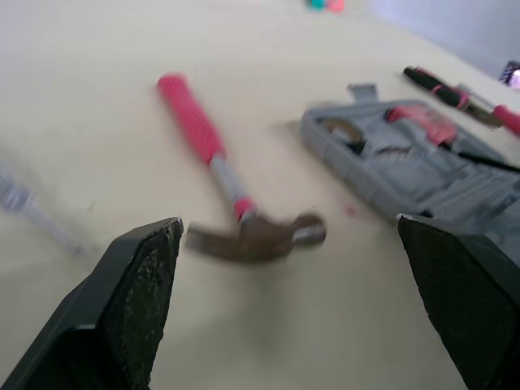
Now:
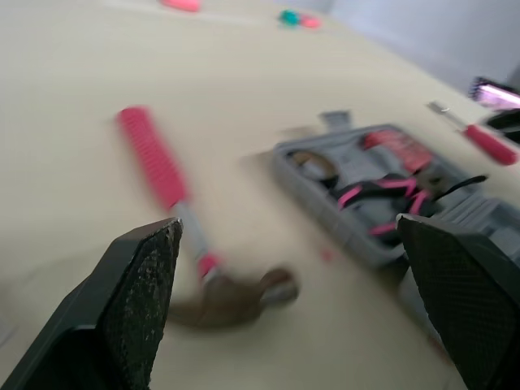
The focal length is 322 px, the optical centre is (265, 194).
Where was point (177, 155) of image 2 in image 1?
[212, 118]
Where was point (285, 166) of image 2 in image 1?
[315, 129]
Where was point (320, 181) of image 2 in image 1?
[347, 145]
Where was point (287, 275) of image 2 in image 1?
[316, 220]
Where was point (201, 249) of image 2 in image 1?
[235, 194]
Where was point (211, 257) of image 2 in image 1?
[245, 201]
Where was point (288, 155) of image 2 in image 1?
[317, 121]
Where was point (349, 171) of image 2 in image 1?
[375, 139]
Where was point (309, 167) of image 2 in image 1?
[336, 133]
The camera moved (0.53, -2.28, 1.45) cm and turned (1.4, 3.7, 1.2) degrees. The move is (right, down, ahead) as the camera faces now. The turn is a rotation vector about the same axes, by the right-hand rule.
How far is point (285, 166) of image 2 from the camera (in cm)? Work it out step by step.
Match in image 1: (315, 129)
Lens distortion: small
Corrected for the turn = (315, 129) rotated by (-1.4, -3.7, -1.2) degrees = (292, 137)
Shift in y = 137 − 166 = -29 px
Pixels from centre = 137 − 194 = -57 px
Depth = (focal length × move down − pixels from centre × move ahead) / shift = (322 × (-2.28) − (-57) × 1.45) / (-29) = (-734.16 − (-82.65)) / (-29) = -651.51 / (-29) = 22.5 cm
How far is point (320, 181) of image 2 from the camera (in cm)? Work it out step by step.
Match in image 1: (347, 145)
Lens distortion: small
Corrected for the turn = (347, 145) rotated by (-1.4, -3.7, -1.2) degrees = (324, 152)
Shift in y = 152 − 181 = -29 px
Pixels from centre = 152 − 194 = -42 px
Depth = (focal length × move down − pixels from centre × move ahead) / shift = (322 × (-2.28) − (-42) × 1.45) / (-29) = (-734.16 − (-60.9)) / (-29) = -673.26 / (-29) = 23.2 cm
